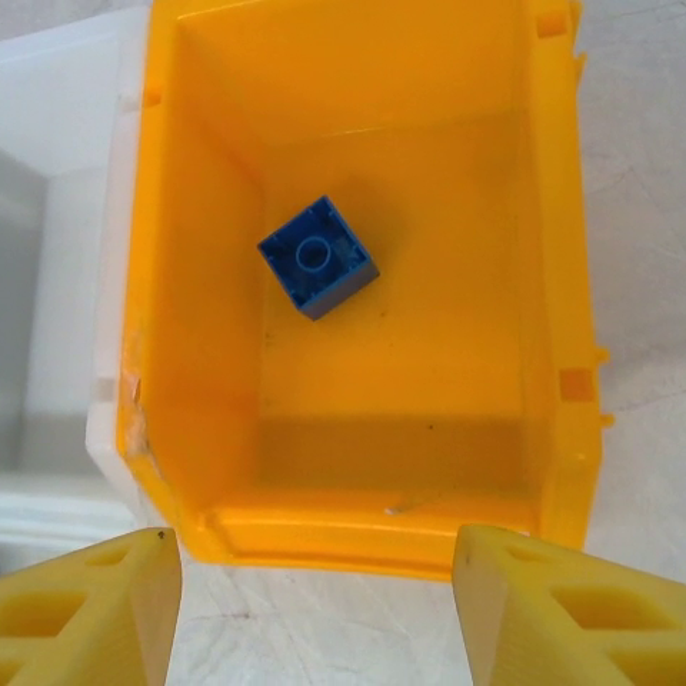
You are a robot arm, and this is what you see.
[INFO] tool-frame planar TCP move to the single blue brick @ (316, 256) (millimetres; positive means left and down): [-2, -9]
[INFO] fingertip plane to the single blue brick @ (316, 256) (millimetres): 135
